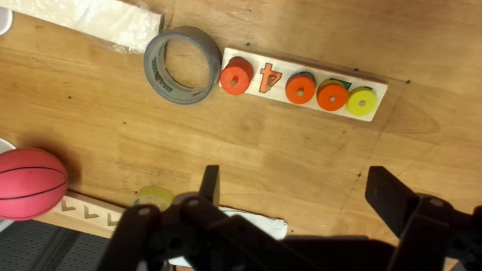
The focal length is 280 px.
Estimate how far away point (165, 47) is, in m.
0.371
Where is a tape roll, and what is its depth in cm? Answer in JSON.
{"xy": [181, 94], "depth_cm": 36.9}
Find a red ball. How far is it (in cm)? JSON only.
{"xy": [34, 183], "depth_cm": 41.2}
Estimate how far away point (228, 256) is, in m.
0.092
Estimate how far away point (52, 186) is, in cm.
43.3
